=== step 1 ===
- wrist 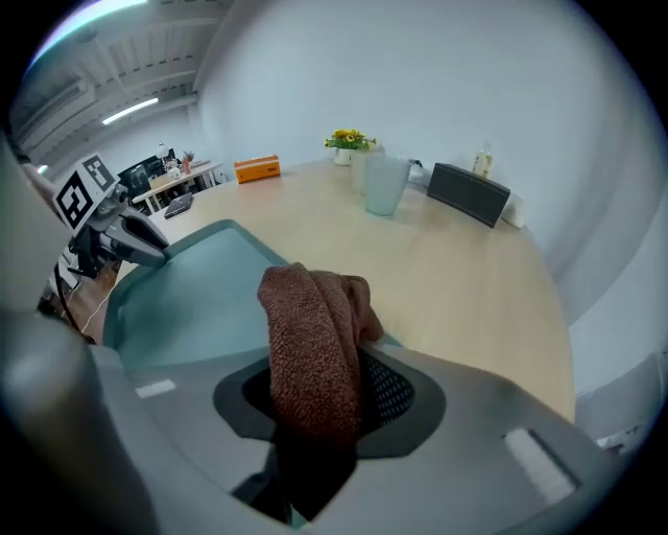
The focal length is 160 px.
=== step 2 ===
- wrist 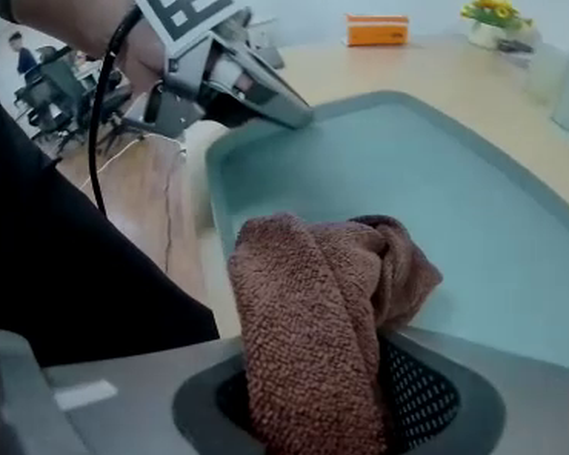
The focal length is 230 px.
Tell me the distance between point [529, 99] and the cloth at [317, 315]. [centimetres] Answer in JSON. {"result_cm": 48.2}
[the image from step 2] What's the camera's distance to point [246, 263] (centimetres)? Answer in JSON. {"result_cm": 9.1}
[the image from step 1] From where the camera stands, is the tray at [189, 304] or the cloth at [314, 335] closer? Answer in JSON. {"result": "cloth"}
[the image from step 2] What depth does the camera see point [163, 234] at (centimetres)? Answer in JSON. {"result_cm": 158.7}
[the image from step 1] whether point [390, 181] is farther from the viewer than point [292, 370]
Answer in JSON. {"result": true}
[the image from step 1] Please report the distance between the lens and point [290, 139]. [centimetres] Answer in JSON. {"result_cm": 99.9}
